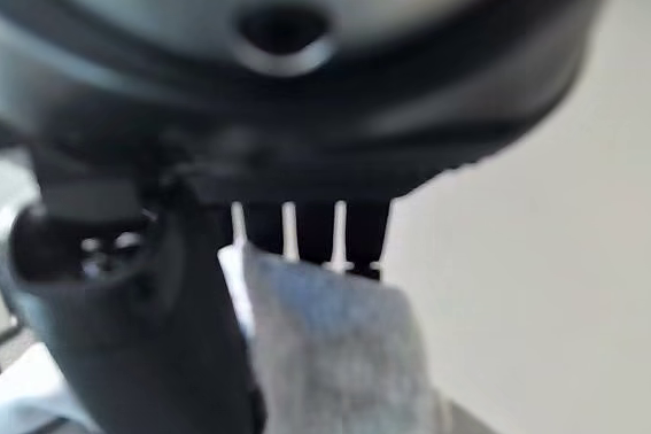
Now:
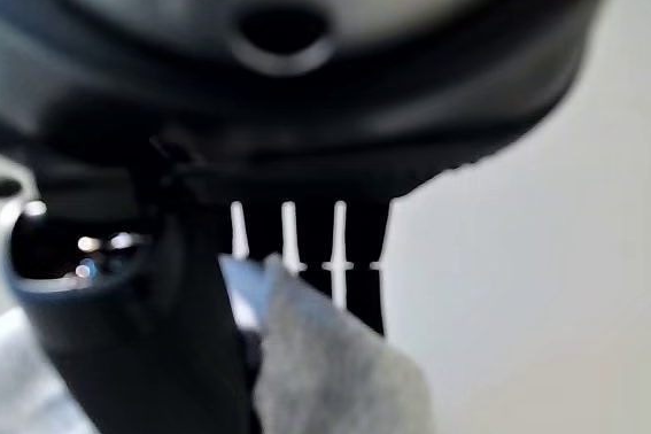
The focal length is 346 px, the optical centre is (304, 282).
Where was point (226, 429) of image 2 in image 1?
on the gripper
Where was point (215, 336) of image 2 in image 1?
on the gripper
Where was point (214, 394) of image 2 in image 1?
on the gripper
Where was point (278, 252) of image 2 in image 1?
on the gripper
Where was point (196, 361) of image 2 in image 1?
on the gripper
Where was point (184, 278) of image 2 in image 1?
on the gripper
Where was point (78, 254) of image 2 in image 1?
on the gripper
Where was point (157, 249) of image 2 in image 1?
on the gripper
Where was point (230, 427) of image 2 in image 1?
on the gripper
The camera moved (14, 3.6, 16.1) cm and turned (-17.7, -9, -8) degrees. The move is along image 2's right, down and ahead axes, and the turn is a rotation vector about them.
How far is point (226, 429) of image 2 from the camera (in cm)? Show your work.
Match in image 1: it moves with the camera, so can't triangulate
Depth ≈ 8.4 cm
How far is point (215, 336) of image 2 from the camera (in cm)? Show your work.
Match in image 1: it moves with the camera, so can't triangulate
Depth ≈ 7.4 cm
